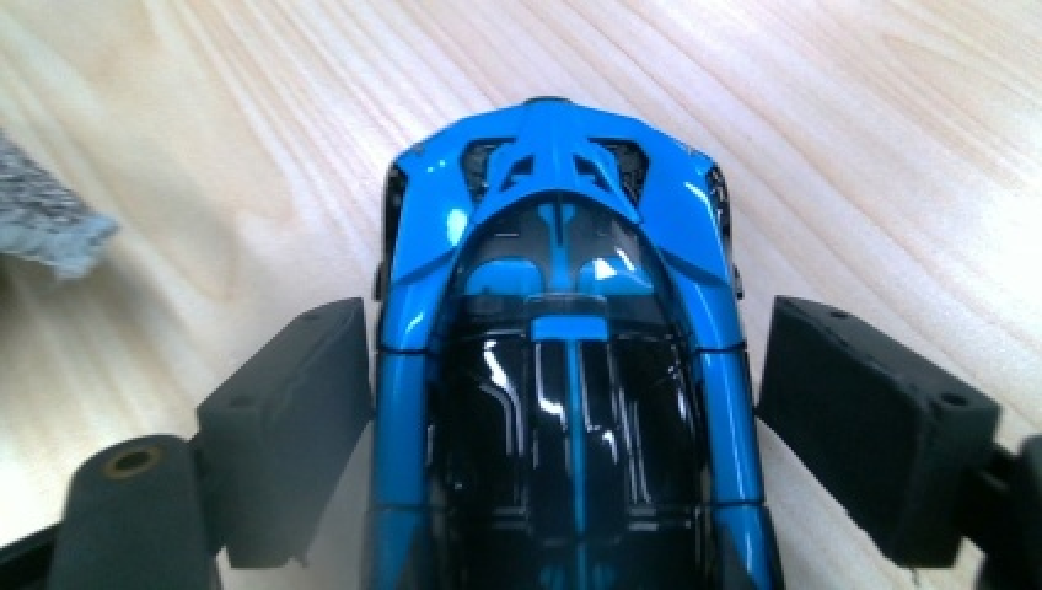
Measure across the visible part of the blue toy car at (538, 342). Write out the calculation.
True size ≈ 5.4 cm
Edges: (379, 342), (743, 342)
Size in pixels = 743 - 379 = 364 px
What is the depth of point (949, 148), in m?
0.136
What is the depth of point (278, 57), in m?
0.149
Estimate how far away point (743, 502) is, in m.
0.070
